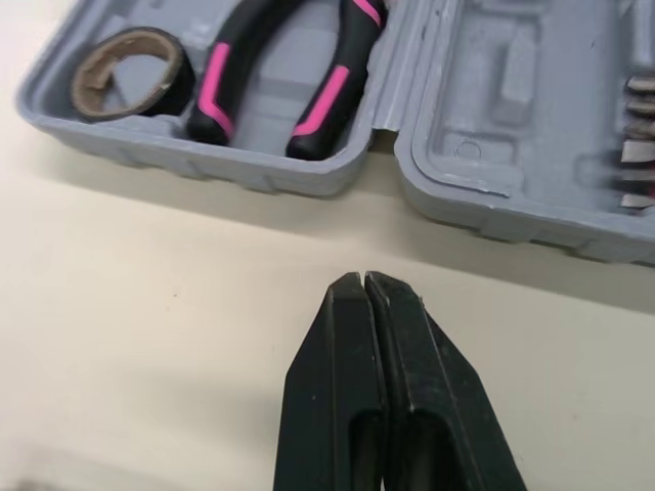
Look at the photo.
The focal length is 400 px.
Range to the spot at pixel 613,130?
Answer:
0.113 m
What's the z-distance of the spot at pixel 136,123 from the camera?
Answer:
0.131 m
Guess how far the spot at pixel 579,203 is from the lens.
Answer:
0.111 m
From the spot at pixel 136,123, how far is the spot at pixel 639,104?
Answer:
0.151 m
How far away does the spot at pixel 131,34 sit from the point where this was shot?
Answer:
0.147 m
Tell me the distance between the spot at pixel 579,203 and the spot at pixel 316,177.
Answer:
0.073 m
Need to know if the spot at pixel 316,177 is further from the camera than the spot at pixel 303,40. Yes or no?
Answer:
no
